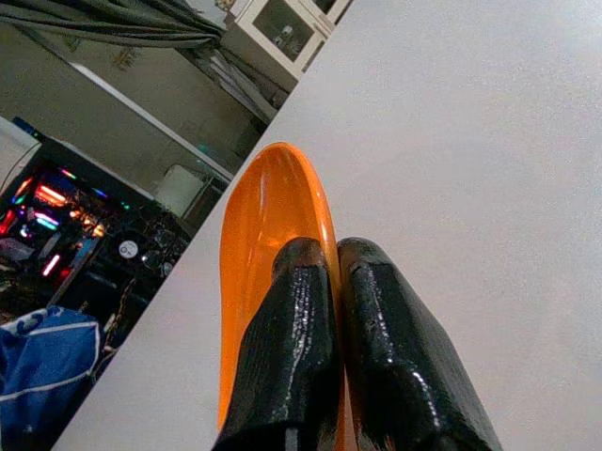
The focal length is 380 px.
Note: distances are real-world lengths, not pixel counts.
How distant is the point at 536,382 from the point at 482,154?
0.14m

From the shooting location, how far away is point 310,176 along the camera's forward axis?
116 millimetres

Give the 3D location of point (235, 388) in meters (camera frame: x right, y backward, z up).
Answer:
(-0.011, -0.061, -0.027)

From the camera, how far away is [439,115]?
29.8cm

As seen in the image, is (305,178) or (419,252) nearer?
(305,178)

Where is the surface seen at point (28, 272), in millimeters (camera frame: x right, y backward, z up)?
(-833, -1156, -158)

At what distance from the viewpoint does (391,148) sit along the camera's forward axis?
0.33 metres

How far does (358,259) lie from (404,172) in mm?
225

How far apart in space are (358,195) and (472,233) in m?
0.13

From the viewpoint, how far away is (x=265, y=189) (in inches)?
7.97

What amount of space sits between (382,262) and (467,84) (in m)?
0.27

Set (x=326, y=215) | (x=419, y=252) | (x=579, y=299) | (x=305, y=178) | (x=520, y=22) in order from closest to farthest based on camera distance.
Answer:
(x=326, y=215) < (x=305, y=178) < (x=579, y=299) < (x=419, y=252) < (x=520, y=22)

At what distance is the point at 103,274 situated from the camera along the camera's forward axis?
1005 millimetres

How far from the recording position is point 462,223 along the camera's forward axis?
218 millimetres

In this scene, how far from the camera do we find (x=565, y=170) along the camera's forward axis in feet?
0.61

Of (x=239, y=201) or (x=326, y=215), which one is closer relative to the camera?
(x=326, y=215)

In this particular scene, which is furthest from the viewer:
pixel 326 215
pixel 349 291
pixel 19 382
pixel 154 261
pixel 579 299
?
pixel 154 261

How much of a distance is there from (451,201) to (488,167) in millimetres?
29

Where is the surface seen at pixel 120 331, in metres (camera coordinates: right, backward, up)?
(-0.418, -0.878, -0.258)

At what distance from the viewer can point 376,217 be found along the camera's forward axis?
0.28 m

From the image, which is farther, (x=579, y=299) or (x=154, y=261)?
(x=154, y=261)

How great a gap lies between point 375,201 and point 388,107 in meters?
0.13

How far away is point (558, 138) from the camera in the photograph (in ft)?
0.66
